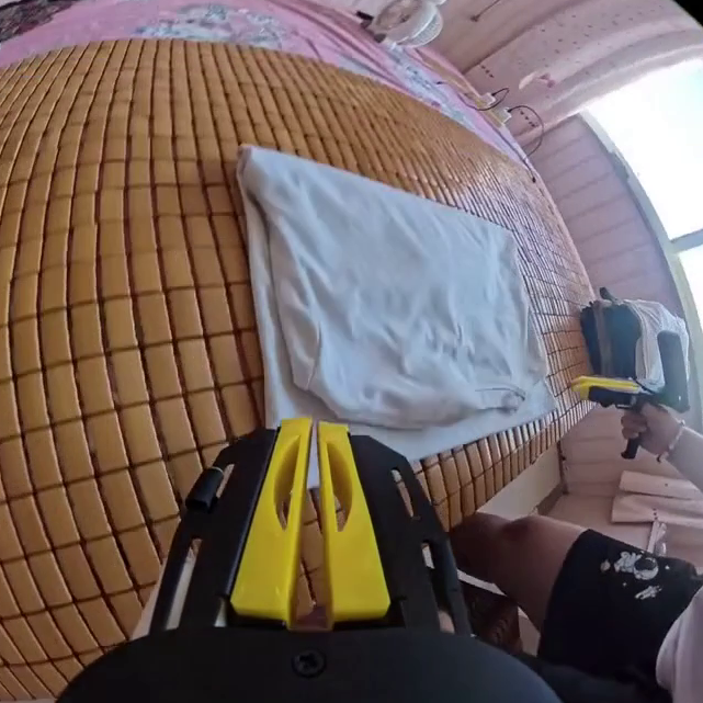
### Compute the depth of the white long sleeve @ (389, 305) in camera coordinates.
32.5 centimetres

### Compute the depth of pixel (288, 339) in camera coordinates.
24.8 centimetres

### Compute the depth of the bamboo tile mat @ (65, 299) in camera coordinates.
16.2 centimetres

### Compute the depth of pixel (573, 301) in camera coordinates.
75.0 centimetres

